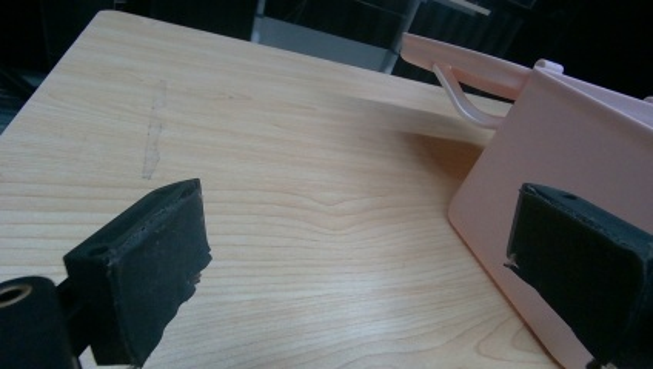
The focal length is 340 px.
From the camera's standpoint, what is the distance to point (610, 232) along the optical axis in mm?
67

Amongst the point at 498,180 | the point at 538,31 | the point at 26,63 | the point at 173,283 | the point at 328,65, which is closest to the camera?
the point at 173,283

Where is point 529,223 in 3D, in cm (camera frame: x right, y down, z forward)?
(5.4, 1.0, 8.8)

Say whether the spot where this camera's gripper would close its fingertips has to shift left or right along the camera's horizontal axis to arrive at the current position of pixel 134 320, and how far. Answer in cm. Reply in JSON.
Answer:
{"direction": "left", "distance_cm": 4.4}

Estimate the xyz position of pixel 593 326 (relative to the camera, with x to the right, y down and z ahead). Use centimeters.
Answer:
(5.6, 3.0, 7.0)

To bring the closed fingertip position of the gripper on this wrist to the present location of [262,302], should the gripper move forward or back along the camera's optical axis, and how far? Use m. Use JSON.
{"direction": "forward", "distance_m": 0.054}

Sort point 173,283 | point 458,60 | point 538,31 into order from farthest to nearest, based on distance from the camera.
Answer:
point 538,31 > point 458,60 > point 173,283

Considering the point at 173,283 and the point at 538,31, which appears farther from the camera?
the point at 538,31

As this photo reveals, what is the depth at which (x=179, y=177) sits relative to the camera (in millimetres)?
218

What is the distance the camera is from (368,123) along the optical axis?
0.382m

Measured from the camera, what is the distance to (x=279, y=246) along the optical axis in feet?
0.652

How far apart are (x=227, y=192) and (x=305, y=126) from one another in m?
0.131

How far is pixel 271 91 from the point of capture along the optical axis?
1.204 ft

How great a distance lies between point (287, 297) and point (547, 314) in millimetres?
156

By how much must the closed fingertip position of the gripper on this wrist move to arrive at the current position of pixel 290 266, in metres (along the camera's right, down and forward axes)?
(-0.030, 0.039, 0.076)

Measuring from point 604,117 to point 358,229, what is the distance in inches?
6.06

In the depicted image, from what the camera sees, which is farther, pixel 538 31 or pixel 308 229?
pixel 538 31

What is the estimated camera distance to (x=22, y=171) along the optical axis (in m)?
0.183

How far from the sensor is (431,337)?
0.597 ft

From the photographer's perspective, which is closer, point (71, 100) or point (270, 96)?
point (71, 100)

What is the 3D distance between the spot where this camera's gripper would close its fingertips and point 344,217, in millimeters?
126

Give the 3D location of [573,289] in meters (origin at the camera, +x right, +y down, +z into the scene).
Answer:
(0.056, 0.024, 0.075)

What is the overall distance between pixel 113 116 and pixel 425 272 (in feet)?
0.822

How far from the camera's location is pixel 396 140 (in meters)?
0.368

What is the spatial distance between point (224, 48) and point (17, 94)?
36.14 inches

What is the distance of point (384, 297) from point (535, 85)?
0.167 m

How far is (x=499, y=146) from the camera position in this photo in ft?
0.779
